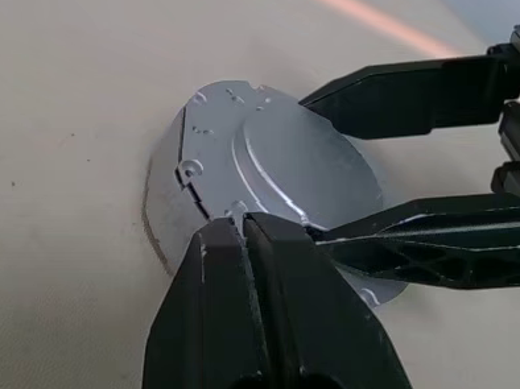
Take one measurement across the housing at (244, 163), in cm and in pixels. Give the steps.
Actual span ≈ 7.3 cm
Opposite edges: (143, 192), (343, 135)
Span in the image = √((343 - 143)² + (192 - 135)²) = 208 px
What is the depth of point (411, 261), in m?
0.126
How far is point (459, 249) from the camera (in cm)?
11.8
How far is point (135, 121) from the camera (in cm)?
20.0
